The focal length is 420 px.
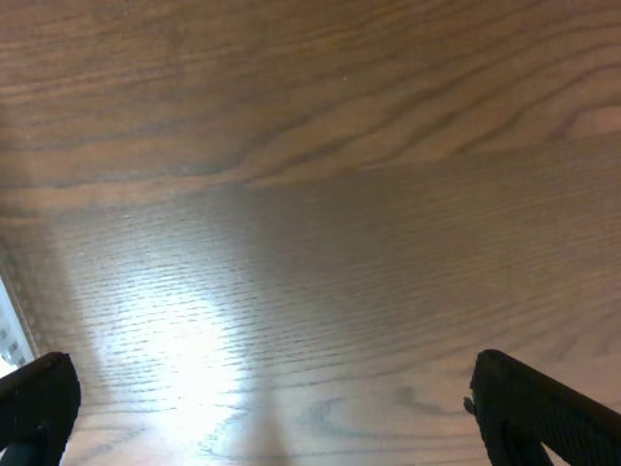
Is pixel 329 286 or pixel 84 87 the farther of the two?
pixel 329 286

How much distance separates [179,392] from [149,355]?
0.132 feet

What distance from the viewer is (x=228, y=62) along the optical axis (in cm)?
25.7

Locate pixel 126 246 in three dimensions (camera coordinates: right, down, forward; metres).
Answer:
(-0.129, 0.010, 0.282)

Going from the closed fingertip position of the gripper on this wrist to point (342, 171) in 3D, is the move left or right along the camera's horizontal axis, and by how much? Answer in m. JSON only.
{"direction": "right", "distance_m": 0.031}

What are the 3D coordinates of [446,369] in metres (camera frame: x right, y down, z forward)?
(0.107, 0.109, 0.347)

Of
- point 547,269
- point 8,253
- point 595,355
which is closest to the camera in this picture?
point 8,253

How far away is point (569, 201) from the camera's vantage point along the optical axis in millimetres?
318

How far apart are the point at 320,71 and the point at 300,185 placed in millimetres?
74

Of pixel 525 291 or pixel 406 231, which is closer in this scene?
pixel 406 231

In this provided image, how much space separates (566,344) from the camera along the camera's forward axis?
0.35 metres

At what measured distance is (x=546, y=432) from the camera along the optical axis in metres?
0.08

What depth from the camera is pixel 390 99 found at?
0.913ft

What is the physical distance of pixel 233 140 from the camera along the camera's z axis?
0.27m

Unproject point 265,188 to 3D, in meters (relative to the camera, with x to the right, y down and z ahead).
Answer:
(-0.031, -0.030, 0.284)

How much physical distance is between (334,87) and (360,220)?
0.09m

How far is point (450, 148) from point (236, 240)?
15.9 centimetres

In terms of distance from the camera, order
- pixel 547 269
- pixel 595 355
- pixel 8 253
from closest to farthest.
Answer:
pixel 8 253 < pixel 547 269 < pixel 595 355

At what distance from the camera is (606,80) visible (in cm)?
29.5

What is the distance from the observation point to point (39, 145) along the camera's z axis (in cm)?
25.4

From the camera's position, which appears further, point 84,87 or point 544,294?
point 544,294

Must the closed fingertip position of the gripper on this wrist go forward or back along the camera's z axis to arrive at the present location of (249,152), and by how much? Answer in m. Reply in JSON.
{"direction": "forward", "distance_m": 0.181}

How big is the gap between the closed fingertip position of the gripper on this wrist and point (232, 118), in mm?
208

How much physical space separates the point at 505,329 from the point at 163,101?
303 mm

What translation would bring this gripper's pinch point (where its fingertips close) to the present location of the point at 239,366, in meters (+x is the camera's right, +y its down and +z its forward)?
(-0.045, 0.070, 0.228)

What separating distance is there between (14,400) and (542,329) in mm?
367

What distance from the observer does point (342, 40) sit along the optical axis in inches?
10.38
